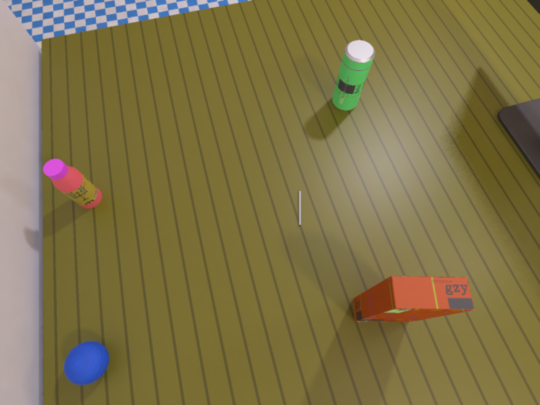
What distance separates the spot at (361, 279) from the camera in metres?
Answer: 0.55 metres
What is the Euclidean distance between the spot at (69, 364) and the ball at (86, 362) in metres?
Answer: 0.02 metres
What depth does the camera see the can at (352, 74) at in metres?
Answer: 0.60 metres
